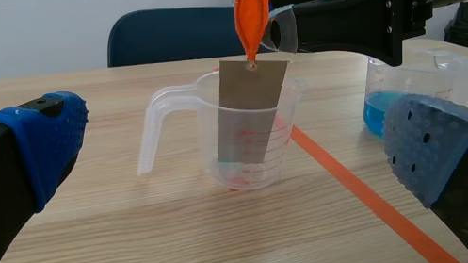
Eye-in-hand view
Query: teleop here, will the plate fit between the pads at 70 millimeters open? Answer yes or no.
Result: Yes.
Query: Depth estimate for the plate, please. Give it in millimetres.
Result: 292
